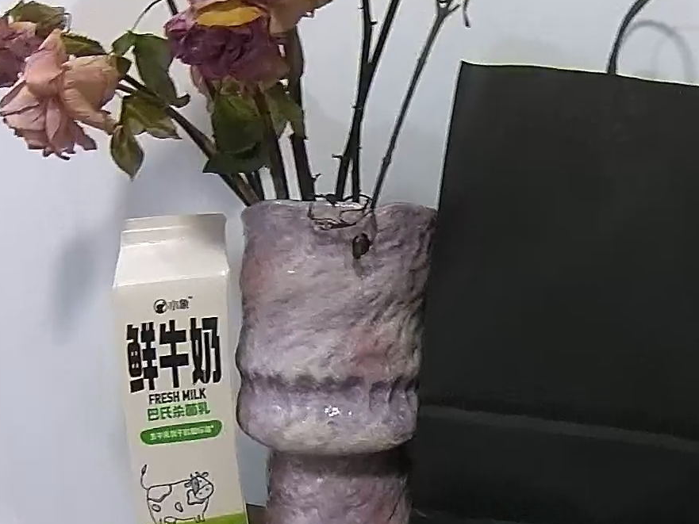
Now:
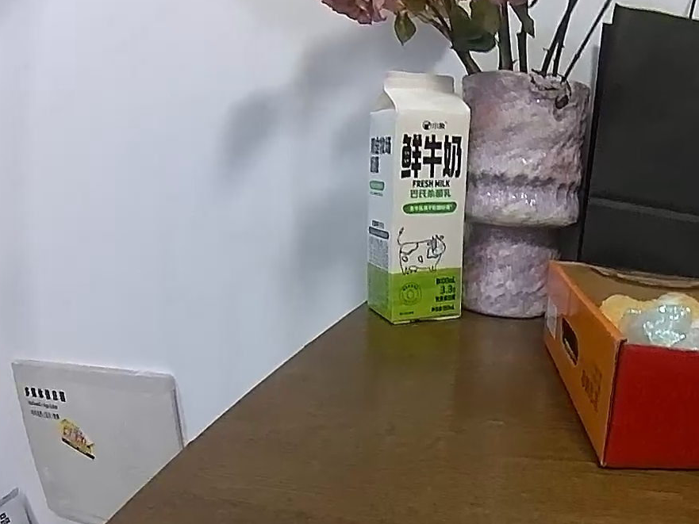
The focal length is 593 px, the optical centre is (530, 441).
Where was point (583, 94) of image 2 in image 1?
[417, 223]
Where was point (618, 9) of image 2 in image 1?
[465, 69]
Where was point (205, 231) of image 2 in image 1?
[44, 397]
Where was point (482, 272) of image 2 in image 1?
[283, 513]
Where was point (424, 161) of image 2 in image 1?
[161, 363]
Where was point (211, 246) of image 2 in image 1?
[51, 417]
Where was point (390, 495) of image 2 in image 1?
out of view
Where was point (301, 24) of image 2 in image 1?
hidden
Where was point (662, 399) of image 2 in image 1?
out of view
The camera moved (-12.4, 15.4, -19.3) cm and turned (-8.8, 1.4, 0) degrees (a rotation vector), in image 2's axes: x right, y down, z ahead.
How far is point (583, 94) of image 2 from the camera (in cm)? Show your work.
In image 1: (417, 223)
Lens distortion: too large to triangulate
Estimated depth ≈ 48.5 cm
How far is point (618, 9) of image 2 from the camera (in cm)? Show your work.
In image 1: (465, 69)
Lens distortion: too large to triangulate
Estimated depth ≈ 43.6 cm
